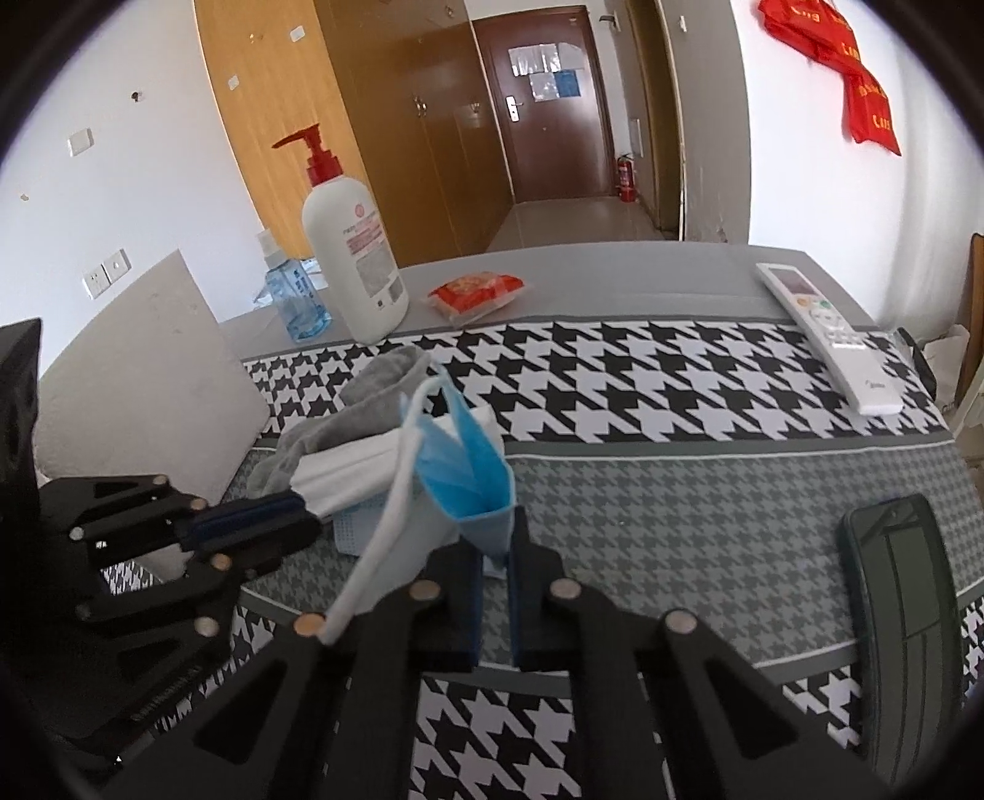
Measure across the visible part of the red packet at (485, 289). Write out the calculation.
Physical span ≈ 6.9 cm
Edges: (438, 313), (513, 275)
Span in the image = √((513 − 438)² + (313 − 275)²) = 84 px
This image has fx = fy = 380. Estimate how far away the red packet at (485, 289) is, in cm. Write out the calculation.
Distance = focal length × physical span / span in the image = 380 × 6.9 / 84 = 31.2 cm
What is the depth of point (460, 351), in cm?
27.3
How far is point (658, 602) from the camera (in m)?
0.126
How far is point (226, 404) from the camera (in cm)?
22.6
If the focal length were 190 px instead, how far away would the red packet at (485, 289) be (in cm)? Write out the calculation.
Distance = focal length × physical span / span in the image = 190 × 6.9 / 84 = 15.6 cm
